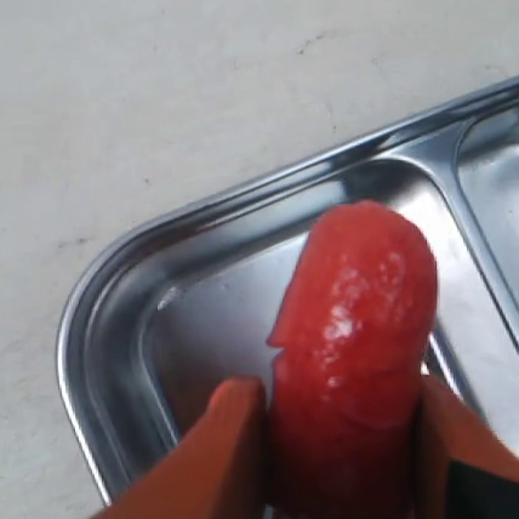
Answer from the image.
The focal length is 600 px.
Aligning the claw with the sausage @ (x=355, y=291) in the gripper's frame takes 0.1in right and 1.4in up.
